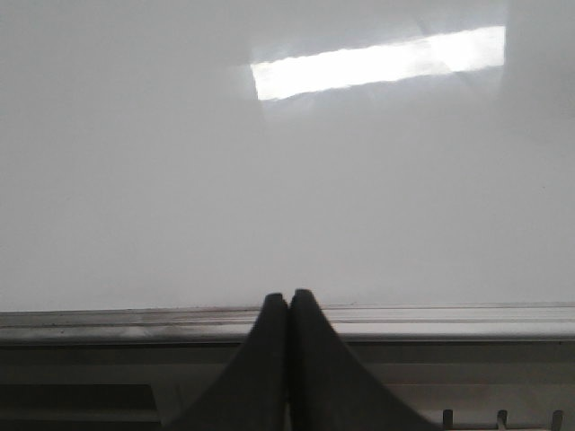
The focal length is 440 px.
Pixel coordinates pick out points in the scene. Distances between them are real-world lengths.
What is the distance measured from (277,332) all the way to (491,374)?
269 millimetres

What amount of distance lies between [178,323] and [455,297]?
172 millimetres

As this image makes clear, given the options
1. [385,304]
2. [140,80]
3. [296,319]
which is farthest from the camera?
[140,80]

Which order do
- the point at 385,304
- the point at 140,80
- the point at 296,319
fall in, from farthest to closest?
the point at 140,80 > the point at 385,304 > the point at 296,319

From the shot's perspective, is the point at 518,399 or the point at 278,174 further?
the point at 518,399

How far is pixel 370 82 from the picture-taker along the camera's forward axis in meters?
0.280

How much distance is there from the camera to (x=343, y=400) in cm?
6.8

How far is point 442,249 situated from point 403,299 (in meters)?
0.038

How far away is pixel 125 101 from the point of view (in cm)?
30.3

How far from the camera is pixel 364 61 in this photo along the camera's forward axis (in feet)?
0.919

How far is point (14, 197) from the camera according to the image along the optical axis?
1.050 feet

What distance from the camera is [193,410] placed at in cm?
6.6

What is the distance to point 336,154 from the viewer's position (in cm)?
28.1

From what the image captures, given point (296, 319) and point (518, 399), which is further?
point (518, 399)

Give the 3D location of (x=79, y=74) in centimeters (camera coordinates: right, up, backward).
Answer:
(-14.7, 9.1, -30.8)

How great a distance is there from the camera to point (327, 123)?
0.282 m

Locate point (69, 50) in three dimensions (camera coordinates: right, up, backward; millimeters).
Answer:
(-154, 108, -309)

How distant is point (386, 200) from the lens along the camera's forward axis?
10.82 inches

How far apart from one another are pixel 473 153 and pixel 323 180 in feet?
0.305

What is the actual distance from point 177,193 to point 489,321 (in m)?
0.208

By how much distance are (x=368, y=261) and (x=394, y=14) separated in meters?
0.155

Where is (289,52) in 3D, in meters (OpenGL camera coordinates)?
(-0.001, 0.100, -0.286)
